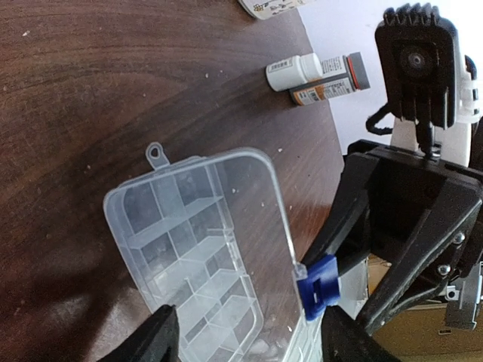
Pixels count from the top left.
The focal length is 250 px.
### If the brown-labelled bottle located at (329, 87) were shoved to the left across the picture, would it head toward the middle or the edge?
the middle

### Assuming grippers parked at each side edge of the image and the closer one picks things up, will the right gripper pick up the brown-labelled bottle located at (329, 87)?
yes

